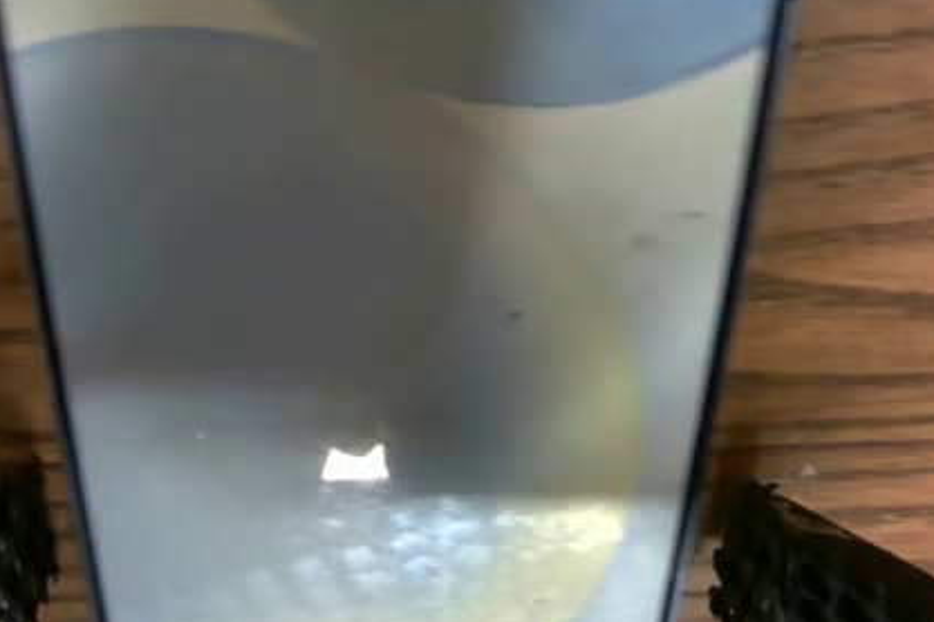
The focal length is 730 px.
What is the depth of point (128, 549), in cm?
9.8
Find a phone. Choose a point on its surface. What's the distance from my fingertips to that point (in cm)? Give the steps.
Where the fingertips would meet: pixel (384, 527), depth ≈ 9.5 cm
Phone: pixel (386, 81), depth ≈ 7.7 cm
Forward = object depth − fingertip depth = 7.7 − 9.5 = -1.8 cm
Right of the fingertips ≈ 0.0 cm
Down from the fingertips ≈ -5.4 cm
Distance = √(forward² + right² + down²) = √((-1.8)² + 0.0² + (-5.4)²) = 5.7 cm
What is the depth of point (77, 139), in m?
0.078
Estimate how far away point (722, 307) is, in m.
0.087
